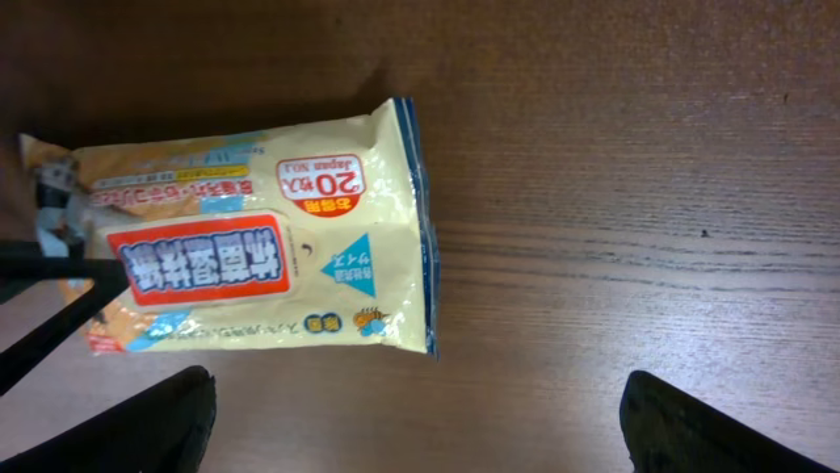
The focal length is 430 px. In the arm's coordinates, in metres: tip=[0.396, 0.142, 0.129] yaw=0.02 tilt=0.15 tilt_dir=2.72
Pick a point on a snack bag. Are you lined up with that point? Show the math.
Snack bag: at (264, 227)
Spot straight below the gripper: (453, 209)
Offset right in the picture ≈ -0.089 m
Offset up in the picture ≈ -0.005 m
Picture right, in the arm's axes = (cos(yaw), sin(yaw)) = (cos(0.02), sin(0.02)) = (1.000, 0.020)
Picture up, in the arm's axes = (-sin(yaw), cos(yaw)) = (-0.020, 1.000)
Move = offset right × picture right + offset up × picture up = -0.089 × (1.000, 0.020) + (-0.005) × (-0.020, 1.000) = (-0.089, -0.007) m
Target = tip + move = (0.396, 0.142) + (-0.089, -0.007) = (0.307, 0.135) m
Length of the move = √((-0.089)² + (-0.007)²) = 0.089 m
Lined up (within 0.02 m)? 0.089 ≥ 0.02, so no
